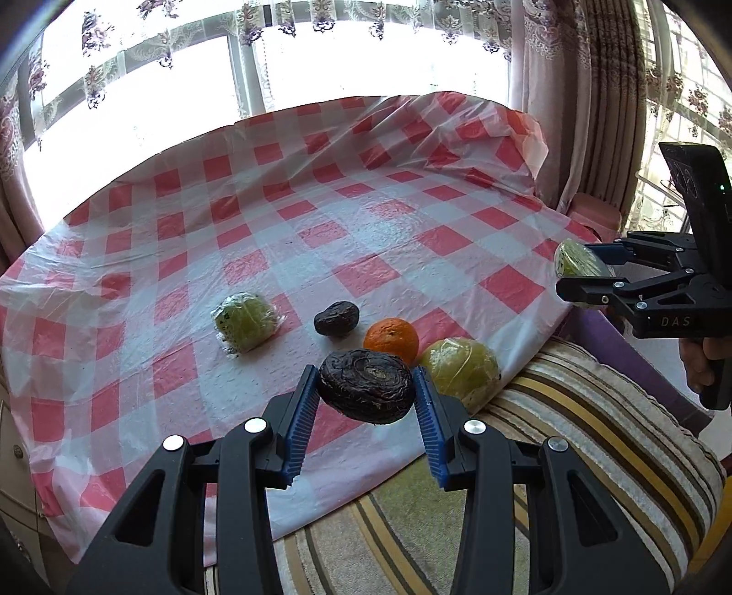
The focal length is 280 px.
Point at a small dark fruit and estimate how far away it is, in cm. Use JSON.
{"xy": [336, 318], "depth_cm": 22.2}
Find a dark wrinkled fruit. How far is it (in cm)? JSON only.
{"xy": [367, 386], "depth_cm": 10.7}
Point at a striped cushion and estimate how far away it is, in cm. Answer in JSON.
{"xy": [572, 412], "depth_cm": 14.9}
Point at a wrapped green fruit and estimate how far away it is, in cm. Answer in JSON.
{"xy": [245, 321], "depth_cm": 22.9}
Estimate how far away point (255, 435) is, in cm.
6.9
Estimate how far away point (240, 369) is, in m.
0.226
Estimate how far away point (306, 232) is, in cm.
38.2
